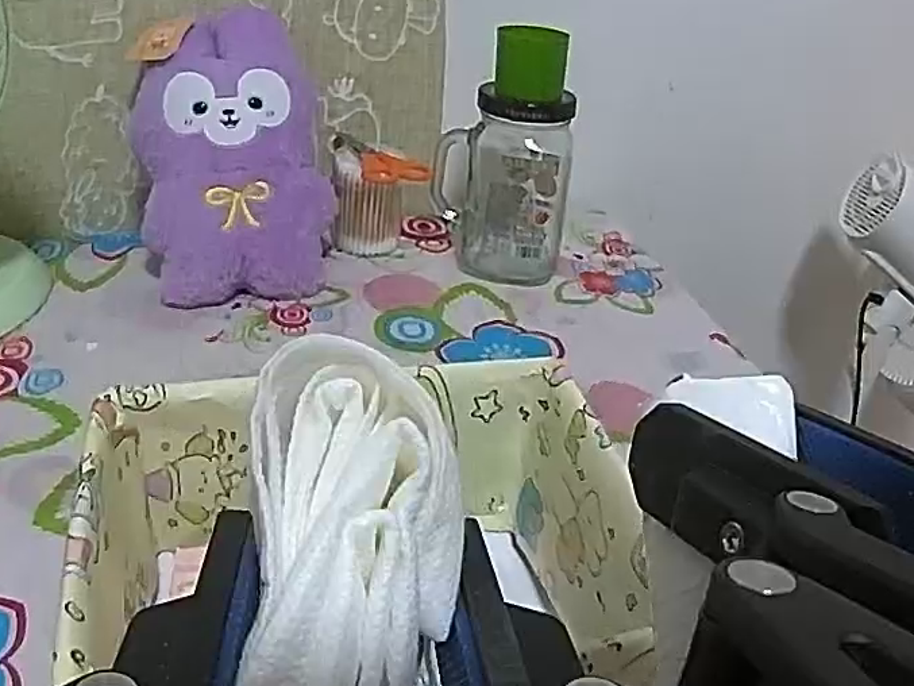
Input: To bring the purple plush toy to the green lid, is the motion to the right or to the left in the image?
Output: Right.
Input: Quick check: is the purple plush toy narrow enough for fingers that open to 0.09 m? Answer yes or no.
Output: No.
